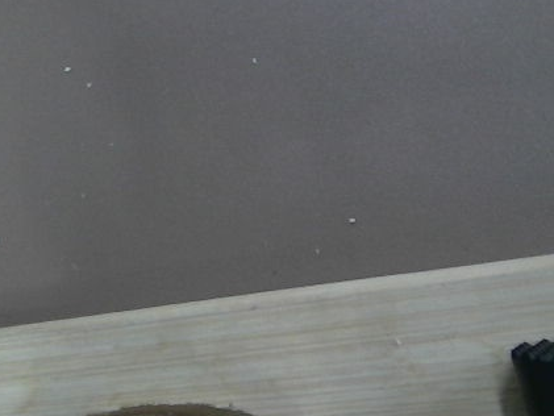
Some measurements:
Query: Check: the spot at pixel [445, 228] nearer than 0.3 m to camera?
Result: yes
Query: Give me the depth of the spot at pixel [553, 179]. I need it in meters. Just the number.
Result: 0.195
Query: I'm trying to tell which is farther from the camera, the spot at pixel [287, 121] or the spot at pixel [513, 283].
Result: spot at pixel [287, 121]
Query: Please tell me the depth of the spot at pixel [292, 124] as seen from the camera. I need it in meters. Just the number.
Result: 0.213
